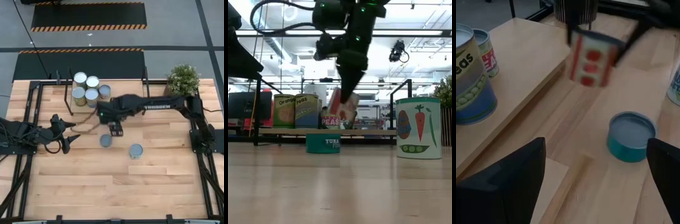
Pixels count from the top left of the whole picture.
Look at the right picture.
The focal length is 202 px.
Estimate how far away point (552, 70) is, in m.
0.350
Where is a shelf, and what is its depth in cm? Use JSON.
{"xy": [524, 68], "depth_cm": 34.8}
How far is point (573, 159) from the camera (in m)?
0.280
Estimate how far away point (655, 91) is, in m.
0.389
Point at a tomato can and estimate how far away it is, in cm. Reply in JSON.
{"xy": [592, 57], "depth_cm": 24.3}
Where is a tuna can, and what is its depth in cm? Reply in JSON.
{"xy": [630, 135], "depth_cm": 28.2}
